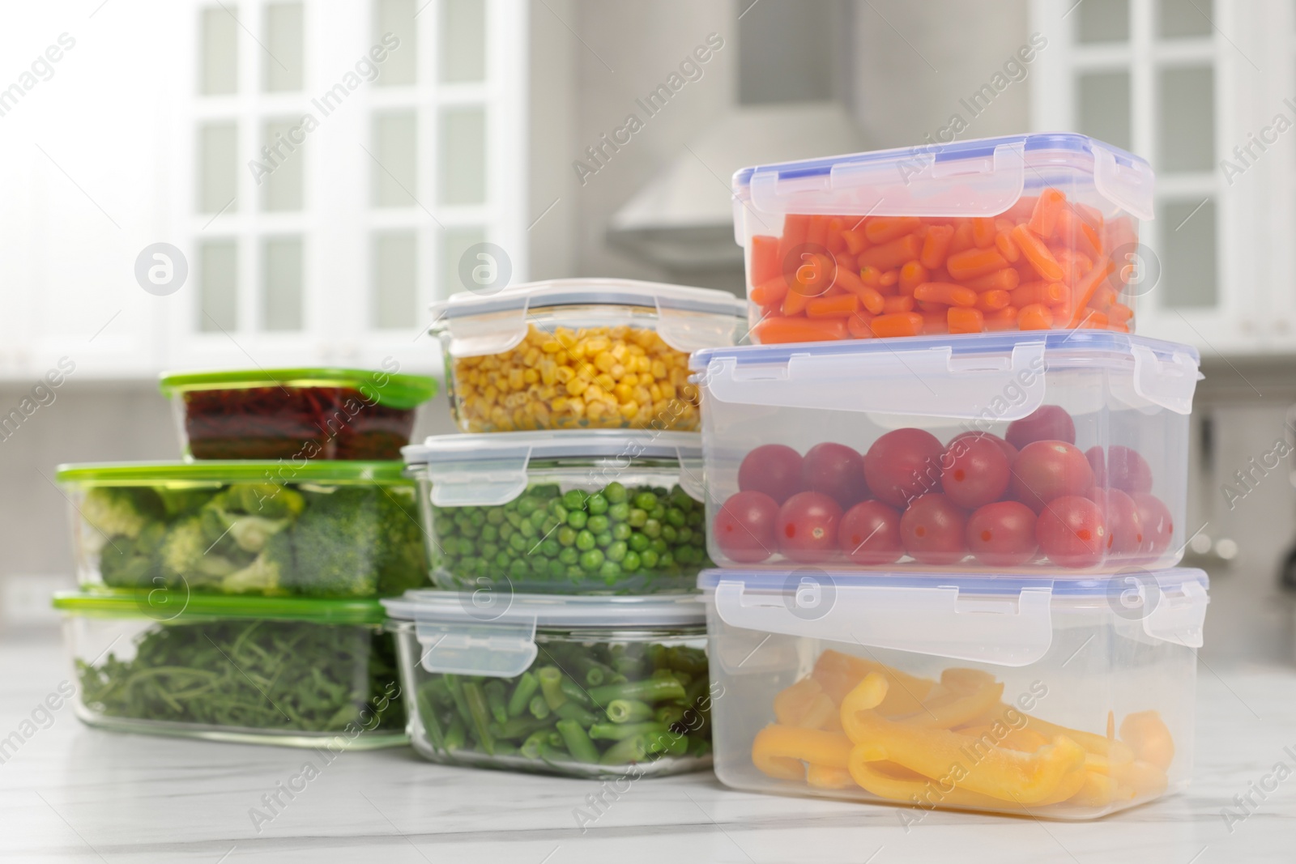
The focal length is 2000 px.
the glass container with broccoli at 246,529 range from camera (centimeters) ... 97.8
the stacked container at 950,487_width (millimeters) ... 194
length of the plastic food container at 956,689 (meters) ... 0.194
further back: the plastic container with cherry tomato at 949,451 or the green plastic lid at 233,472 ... green plastic lid
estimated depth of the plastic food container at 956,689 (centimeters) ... 80.6
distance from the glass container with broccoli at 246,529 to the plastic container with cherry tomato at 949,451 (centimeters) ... 36.2
